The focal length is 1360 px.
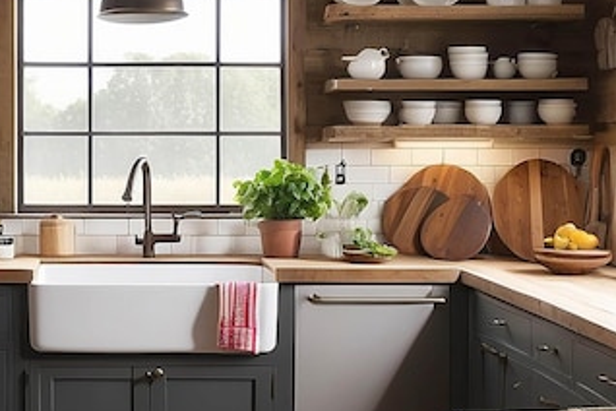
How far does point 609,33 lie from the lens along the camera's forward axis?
18.4 feet

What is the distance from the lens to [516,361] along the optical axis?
15.0 ft

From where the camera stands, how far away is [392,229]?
5919 mm

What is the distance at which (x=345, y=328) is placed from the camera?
16.9 ft

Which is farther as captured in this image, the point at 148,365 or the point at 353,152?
the point at 353,152

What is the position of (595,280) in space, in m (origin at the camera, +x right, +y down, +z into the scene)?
(1.02, 0.27, 4.94)

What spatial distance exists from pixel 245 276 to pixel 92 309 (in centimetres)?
90

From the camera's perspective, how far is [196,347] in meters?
4.99

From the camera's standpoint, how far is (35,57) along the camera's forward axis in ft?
19.4

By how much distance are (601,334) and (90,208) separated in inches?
112

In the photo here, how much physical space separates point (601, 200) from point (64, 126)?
230 cm

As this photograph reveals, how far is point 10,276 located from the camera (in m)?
4.95

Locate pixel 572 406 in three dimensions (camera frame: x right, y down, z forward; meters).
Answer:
(0.77, 0.59, 4.05)

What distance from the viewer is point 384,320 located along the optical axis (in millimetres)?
5173

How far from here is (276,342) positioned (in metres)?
5.07

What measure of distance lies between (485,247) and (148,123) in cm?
156

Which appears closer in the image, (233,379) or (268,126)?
(233,379)

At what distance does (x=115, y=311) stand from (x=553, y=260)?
5.32 feet

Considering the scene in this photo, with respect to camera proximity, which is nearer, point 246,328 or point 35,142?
point 246,328

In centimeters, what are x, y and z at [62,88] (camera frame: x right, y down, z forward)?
(-107, -51, 591)

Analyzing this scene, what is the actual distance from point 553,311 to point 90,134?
8.34 ft
